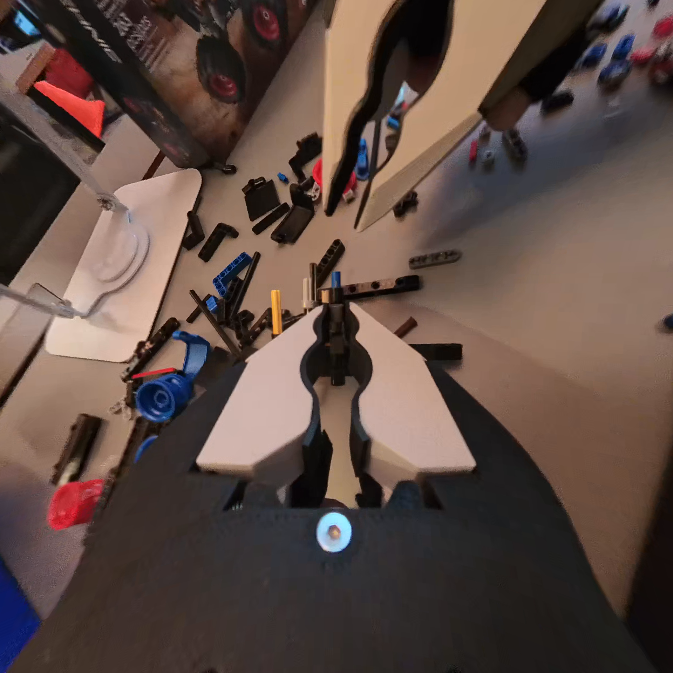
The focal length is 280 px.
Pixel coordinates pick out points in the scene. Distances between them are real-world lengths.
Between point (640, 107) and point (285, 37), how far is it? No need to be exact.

34 centimeters

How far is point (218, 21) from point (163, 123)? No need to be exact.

10 centimeters

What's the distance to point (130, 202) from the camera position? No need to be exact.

35 centimeters

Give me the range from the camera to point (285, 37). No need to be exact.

32 centimeters

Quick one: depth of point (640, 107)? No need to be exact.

17 centimeters

